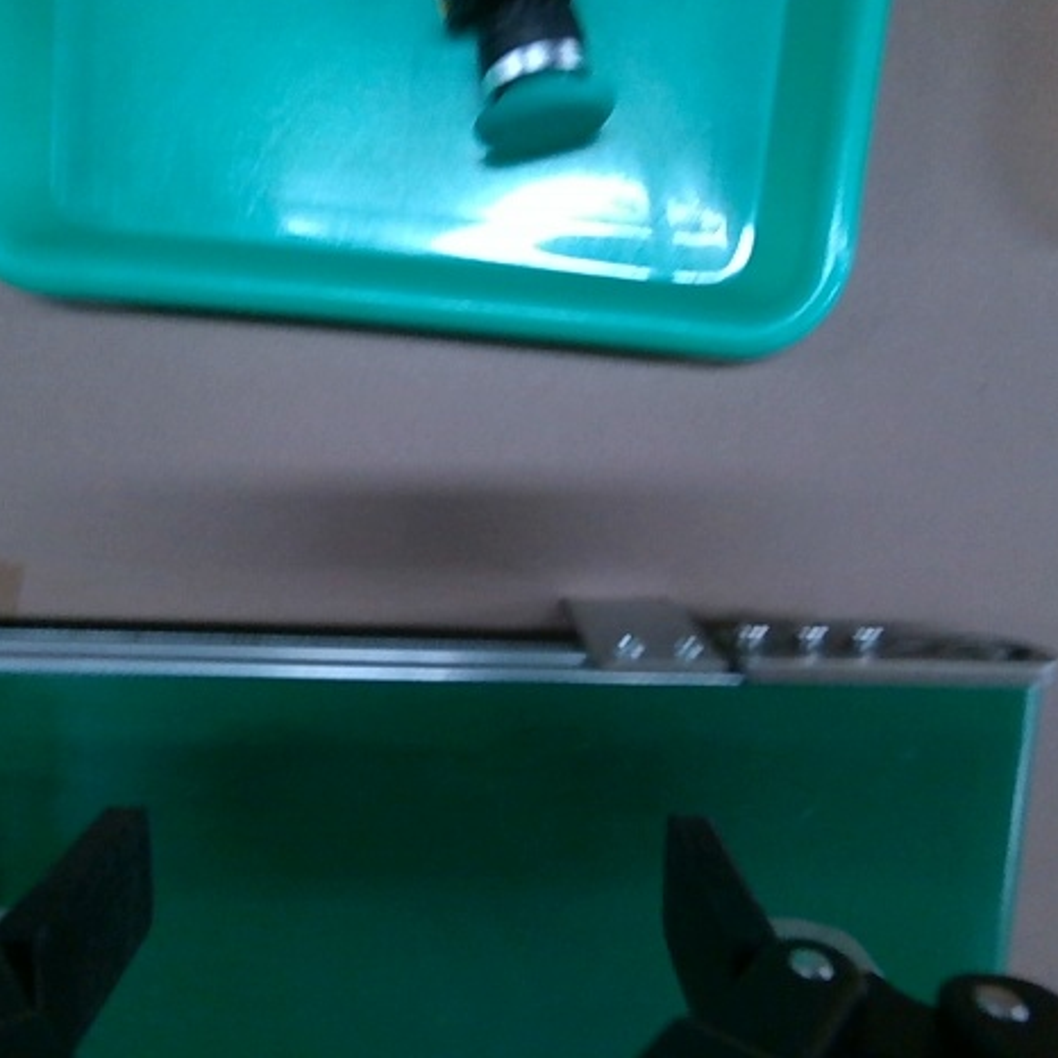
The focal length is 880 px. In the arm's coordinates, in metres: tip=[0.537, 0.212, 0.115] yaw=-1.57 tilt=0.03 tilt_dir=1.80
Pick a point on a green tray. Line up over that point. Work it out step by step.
Green tray: at (166, 137)
Going straight down, the gripper lands at: (432, 735)
Gap right in the picture ≈ -0.080 m
Gap up in the picture ≈ 0.161 m
Picture right, in the arm's axes = (cos(yaw), sin(yaw)) = (cos(-1.57), sin(-1.57)) = (0.001, -1.000)
Picture up, in the arm's axes = (-sin(yaw), cos(yaw)) = (1.000, 0.001)
Move = gap right * picture right + gap up * picture up = -0.080 * (0.001, -1.000) + 0.161 * (1.000, 0.001) = (0.161, 0.080) m
Target = tip + move = (0.537, 0.212) + (0.161, 0.080) = (0.698, 0.292) m
Distance to move = sqrt(0.161^2 + 0.080^2) = 0.180 m
Lined up already (within 0.02 m)? 0.180 >= 0.02, so no
